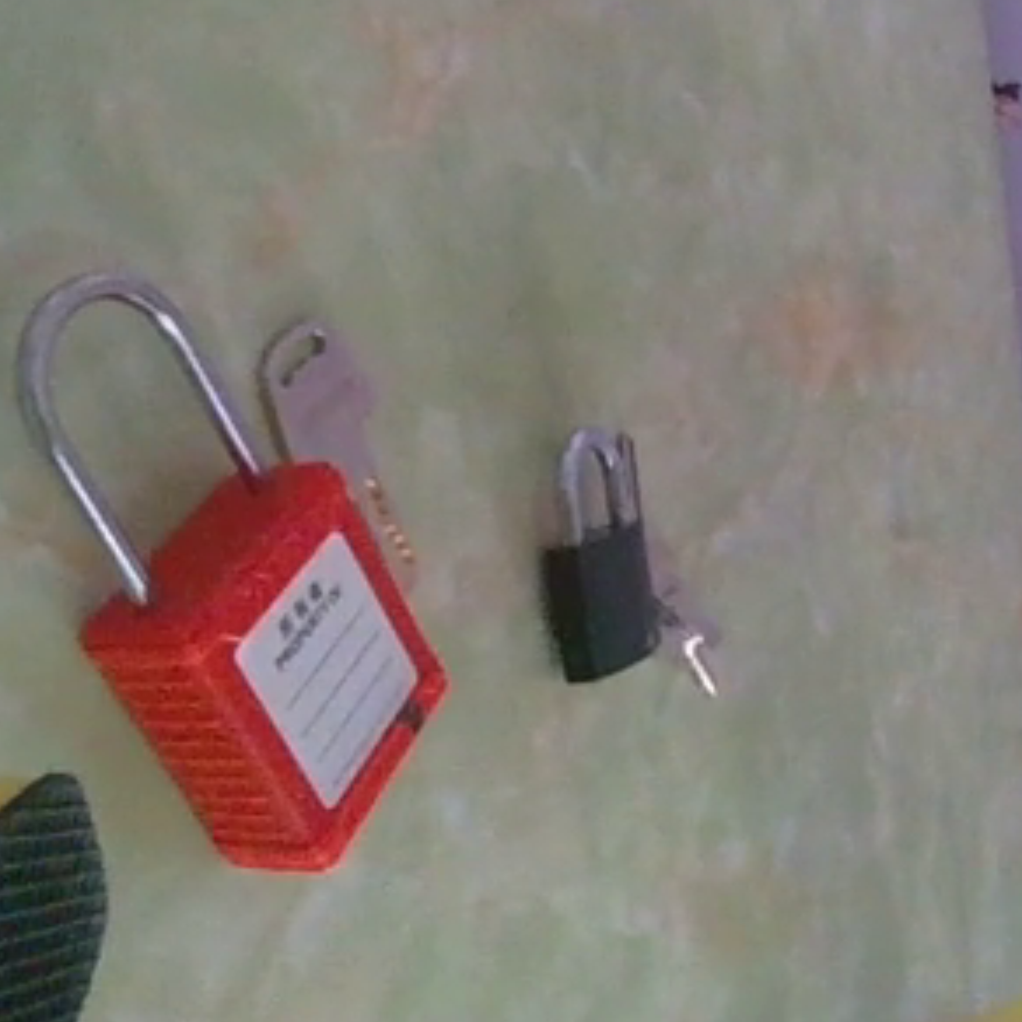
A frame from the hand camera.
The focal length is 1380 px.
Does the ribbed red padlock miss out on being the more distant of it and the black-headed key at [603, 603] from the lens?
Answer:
Yes
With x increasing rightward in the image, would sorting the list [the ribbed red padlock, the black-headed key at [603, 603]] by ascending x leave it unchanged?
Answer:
Yes
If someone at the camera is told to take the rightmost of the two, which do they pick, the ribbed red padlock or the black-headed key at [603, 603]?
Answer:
The black-headed key
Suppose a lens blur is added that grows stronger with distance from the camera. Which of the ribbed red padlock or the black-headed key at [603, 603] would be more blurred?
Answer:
The black-headed key
